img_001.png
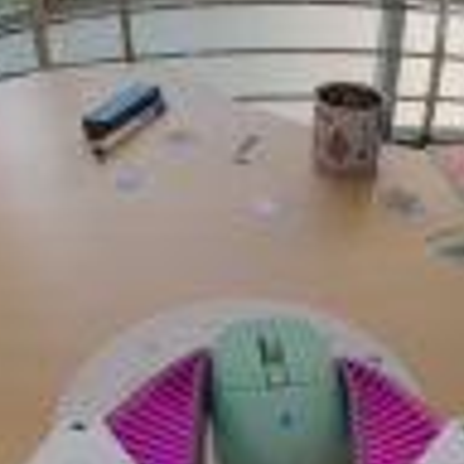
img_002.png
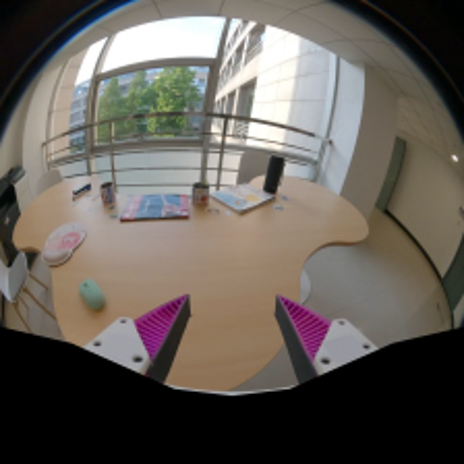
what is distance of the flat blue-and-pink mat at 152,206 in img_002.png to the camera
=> 699mm
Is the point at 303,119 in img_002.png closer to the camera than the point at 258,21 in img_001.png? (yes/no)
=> no
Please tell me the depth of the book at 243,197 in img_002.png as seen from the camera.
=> 859mm
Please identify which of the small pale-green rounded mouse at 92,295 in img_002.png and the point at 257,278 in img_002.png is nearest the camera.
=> the small pale-green rounded mouse at 92,295 in img_002.png
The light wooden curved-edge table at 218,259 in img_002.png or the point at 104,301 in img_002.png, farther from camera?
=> the light wooden curved-edge table at 218,259 in img_002.png
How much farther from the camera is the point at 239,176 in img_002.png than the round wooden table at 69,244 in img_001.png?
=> 1257mm
